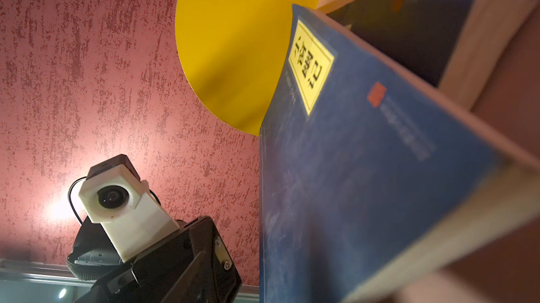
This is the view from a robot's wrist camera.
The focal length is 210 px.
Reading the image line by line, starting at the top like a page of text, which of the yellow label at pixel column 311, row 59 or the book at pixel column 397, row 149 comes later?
the book
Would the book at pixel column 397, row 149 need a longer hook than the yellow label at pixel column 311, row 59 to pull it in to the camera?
no
